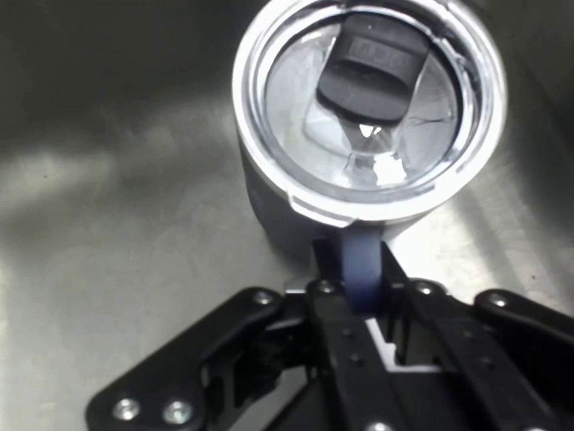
**Question:** Please compare the cup at pixel (369, 150) and the point at (143, 246) and say which is nearer to the camera. Use a full sentence.
**Answer:** Between the cup at pixel (369, 150) and the point at (143, 246), the one more in the foreground is the cup at pixel (369, 150).

**Question:** Which one's nearer, the point at (524, 314) or the point at (126, 21)? Use a full sentence.
**Answer:** In this photo, of the point at (524, 314) and the point at (126, 21), the one closer to the camera is the point at (524, 314).

**Question:** Depth reading at the point at (304, 403)? Use a full sentence.
**Answer:** In this image, the depth of the point at (304, 403) is roughly 8.7 cm.

**Question:** Find the depth of the point at (512, 216). Use a full sentence.
**Answer:** Measured from the camera, the point at (512, 216) is 25.4 cm away.

